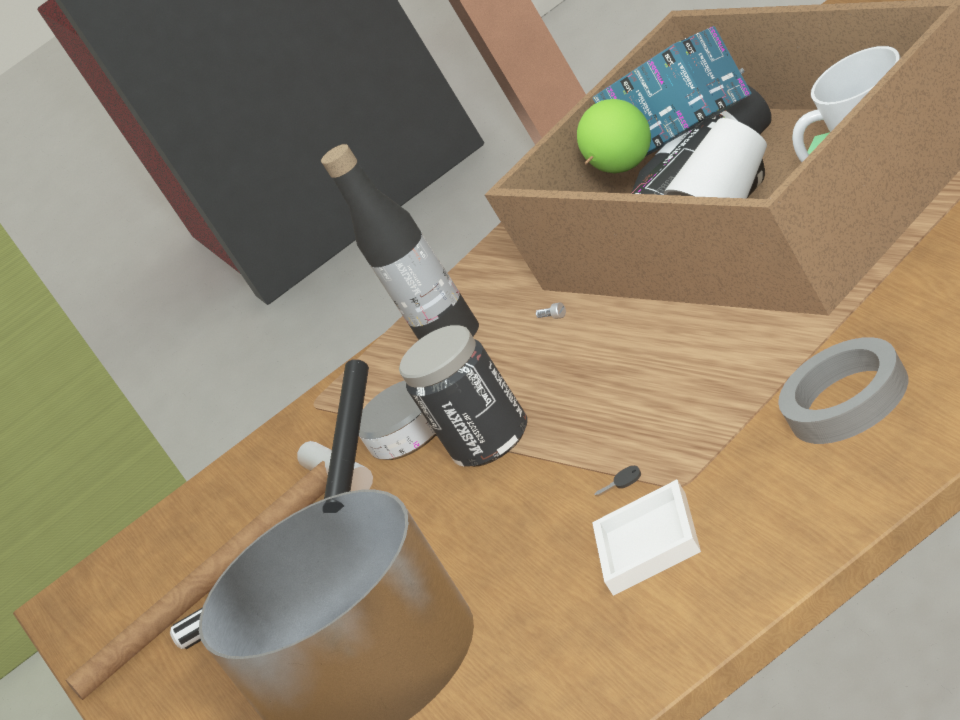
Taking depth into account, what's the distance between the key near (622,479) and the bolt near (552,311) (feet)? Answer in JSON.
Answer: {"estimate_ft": 1.1}
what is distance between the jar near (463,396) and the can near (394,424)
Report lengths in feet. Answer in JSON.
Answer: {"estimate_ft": 0.4}
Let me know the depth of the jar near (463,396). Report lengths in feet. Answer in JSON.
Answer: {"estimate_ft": 7.8}
